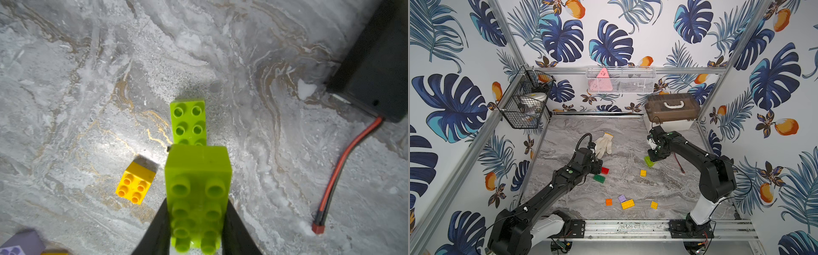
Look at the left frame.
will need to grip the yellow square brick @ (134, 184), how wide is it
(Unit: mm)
31mm
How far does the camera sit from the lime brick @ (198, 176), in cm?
6.9cm
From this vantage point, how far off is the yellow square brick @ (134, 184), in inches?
6.3in
